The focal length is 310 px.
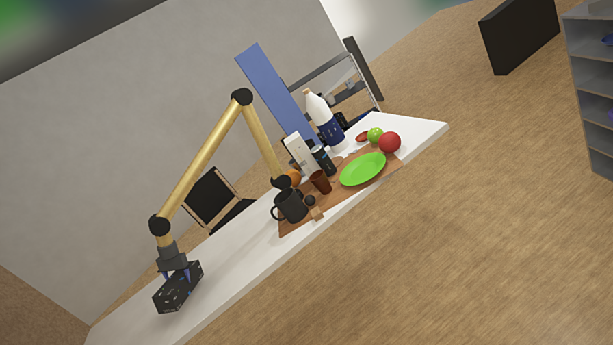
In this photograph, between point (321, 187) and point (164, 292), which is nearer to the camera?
point (164, 292)

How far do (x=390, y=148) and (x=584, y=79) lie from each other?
1088mm

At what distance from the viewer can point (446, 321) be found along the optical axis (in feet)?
4.863

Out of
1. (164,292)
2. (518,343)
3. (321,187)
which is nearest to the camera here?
(164,292)

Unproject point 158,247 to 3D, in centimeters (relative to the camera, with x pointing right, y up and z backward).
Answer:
(-48.5, -24.5, -102.3)

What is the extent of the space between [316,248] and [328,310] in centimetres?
59.8

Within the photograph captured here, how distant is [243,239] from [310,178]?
1.229ft

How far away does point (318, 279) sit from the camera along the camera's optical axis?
7.112 ft

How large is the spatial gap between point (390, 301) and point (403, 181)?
1.054 m

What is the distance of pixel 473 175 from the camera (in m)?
2.137

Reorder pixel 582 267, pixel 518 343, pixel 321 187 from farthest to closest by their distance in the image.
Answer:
pixel 582 267 > pixel 518 343 > pixel 321 187

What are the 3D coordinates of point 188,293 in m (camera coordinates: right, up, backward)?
(-0.401, -0.410, -1.061)

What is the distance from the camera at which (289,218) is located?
1.130 meters

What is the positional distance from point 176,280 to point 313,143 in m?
0.760

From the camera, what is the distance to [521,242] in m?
1.582

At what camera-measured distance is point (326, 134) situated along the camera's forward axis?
4.485 feet

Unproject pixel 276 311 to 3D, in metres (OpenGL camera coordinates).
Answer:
(-0.209, -0.958, -2.149)

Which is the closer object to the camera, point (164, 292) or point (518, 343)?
point (164, 292)

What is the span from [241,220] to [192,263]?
1.052 ft

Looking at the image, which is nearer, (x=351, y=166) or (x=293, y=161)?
(x=351, y=166)

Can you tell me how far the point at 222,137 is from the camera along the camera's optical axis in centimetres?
107.8

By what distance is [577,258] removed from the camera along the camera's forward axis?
1.387 meters

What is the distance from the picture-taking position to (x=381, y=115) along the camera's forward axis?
1.475 m
